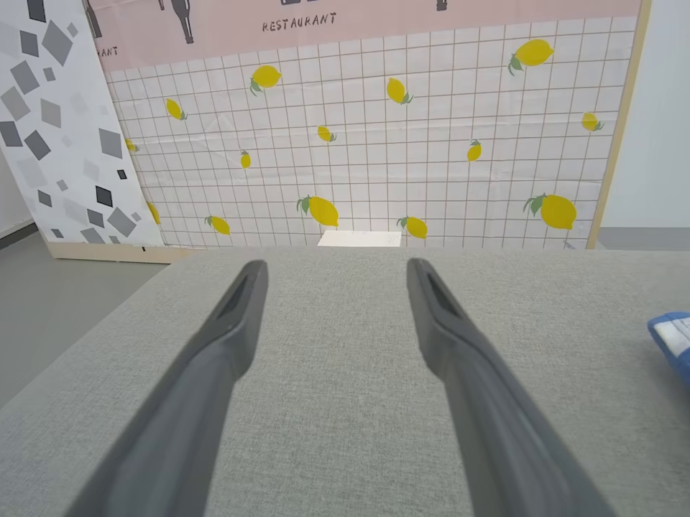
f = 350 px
The distance between the lens and point (366, 67) is 80cm.
Of point (267, 378) and point (16, 343), the one sitting further away is point (16, 343).
In the comparison between point (653, 36) and point (624, 492), the closer to the camera is point (624, 492).
The photo places point (471, 21) at a depth of 73cm.
Point (425, 282) is at a depth of 11cm.
From point (471, 21) to point (267, 378) it is 81cm.
